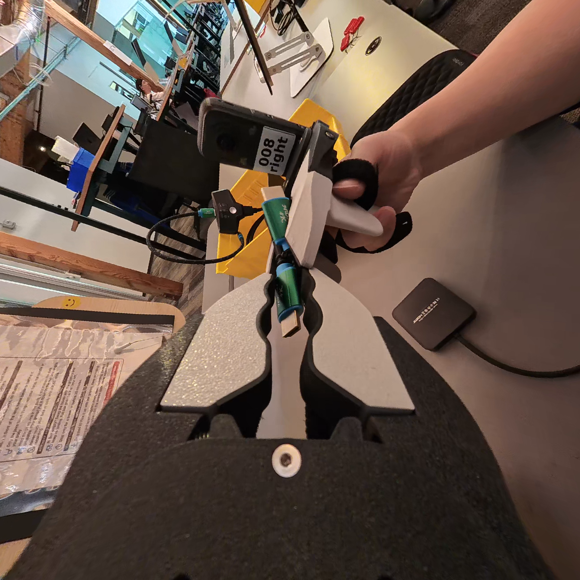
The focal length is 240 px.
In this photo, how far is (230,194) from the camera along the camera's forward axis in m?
0.526

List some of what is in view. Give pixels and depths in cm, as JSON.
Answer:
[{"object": "green plug", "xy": [288, 298], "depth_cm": 12.5}, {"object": "grey desk", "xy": [470, 219], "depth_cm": 26.6}]

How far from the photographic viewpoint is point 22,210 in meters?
4.070

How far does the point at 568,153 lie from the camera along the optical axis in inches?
8.78

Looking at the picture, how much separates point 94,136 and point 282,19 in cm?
224.6

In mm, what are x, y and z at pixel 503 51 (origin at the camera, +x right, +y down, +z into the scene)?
(177, -197, 201)

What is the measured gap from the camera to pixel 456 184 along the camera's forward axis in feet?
0.946

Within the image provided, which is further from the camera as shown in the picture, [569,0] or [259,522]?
[569,0]

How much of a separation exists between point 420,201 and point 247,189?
370mm

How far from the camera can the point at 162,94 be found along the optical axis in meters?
3.650

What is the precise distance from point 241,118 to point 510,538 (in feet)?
0.804

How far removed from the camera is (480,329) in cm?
23.2

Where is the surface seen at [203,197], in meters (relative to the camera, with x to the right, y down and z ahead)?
(-0.498, -0.533, 1.401)

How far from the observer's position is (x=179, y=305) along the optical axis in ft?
10.177

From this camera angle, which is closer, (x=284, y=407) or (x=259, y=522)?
(x=259, y=522)

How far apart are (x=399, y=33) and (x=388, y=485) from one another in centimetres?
66.2

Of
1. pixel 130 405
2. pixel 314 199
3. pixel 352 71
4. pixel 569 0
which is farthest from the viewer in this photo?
pixel 352 71

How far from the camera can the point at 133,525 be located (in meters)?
0.041
